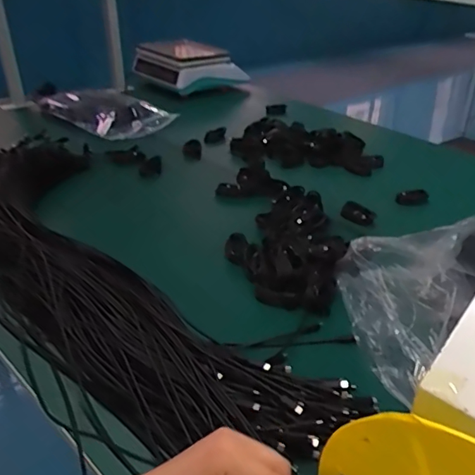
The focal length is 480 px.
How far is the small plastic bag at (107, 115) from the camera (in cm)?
133.2
